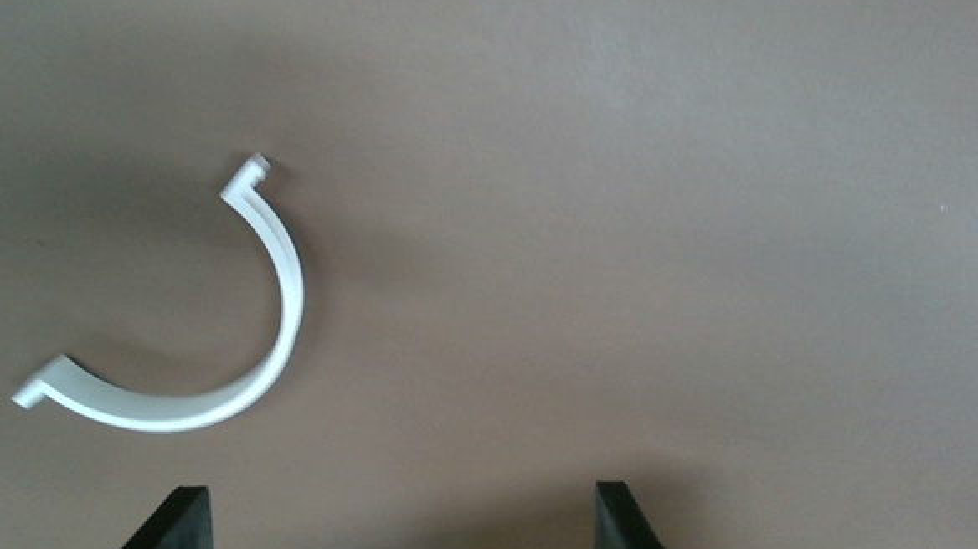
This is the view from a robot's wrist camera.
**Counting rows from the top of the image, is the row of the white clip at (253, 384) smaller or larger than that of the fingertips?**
Smaller

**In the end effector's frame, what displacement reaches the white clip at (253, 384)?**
Left by 10.2 cm, down by 3.2 cm, forward by 20.8 cm

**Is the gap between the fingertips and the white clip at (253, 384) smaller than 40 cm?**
Yes

